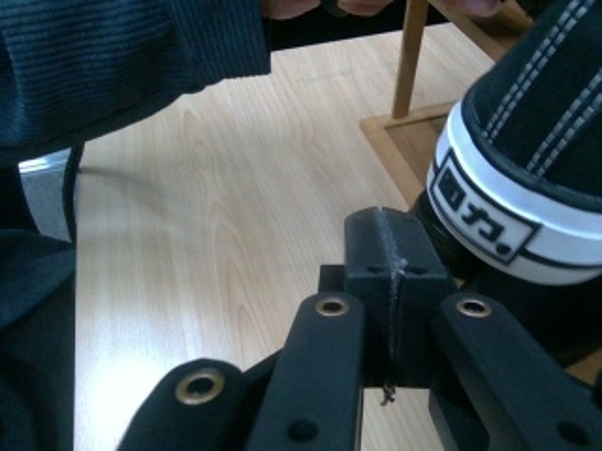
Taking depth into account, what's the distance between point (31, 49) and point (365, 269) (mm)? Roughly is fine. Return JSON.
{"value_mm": 223}

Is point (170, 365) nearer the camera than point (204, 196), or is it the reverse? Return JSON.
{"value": "point (170, 365)"}

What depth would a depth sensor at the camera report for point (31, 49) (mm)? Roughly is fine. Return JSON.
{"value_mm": 218}

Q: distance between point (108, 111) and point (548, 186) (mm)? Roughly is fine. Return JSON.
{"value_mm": 241}

